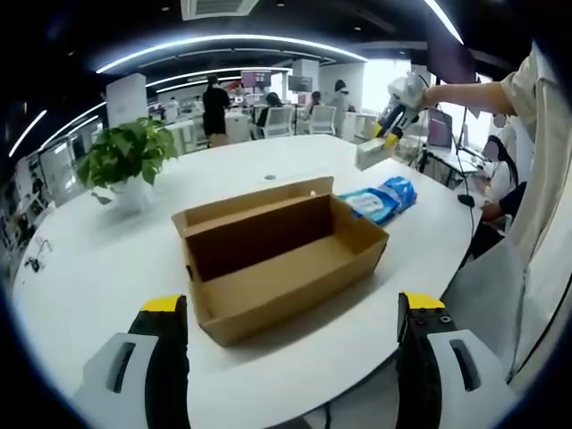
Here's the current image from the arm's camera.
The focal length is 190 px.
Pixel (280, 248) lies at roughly 36.7 cm from the camera.
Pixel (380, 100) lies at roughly 426.0 cm from the camera.
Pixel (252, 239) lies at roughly 32.7 cm from the camera.
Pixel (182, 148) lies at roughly 262.5 cm from the camera.
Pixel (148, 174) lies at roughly 38.3 cm from the camera.
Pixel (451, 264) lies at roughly 31.1 cm from the camera.
